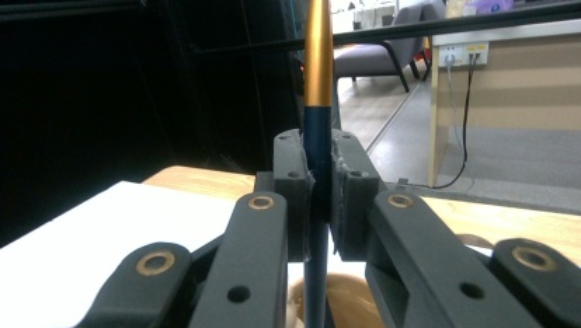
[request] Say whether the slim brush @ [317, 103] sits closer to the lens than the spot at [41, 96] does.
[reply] yes
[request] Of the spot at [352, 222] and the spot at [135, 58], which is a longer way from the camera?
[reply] the spot at [135, 58]
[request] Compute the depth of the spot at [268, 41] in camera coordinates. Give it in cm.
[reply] around 124.3 cm
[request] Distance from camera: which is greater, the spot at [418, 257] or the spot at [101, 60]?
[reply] the spot at [101, 60]
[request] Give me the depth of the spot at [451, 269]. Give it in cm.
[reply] around 5.3 cm
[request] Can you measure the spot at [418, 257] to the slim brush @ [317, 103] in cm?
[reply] around 5.6 cm
